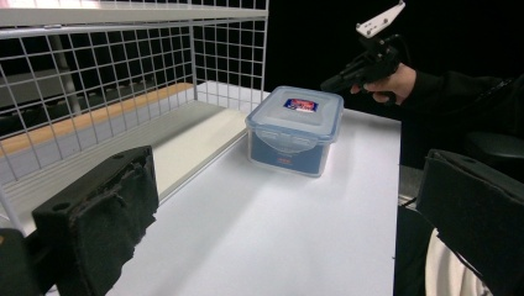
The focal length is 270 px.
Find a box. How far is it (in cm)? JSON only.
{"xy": [294, 130], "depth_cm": 35.3}
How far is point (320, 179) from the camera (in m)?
0.372
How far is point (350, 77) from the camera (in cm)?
48.0
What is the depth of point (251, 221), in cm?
29.5
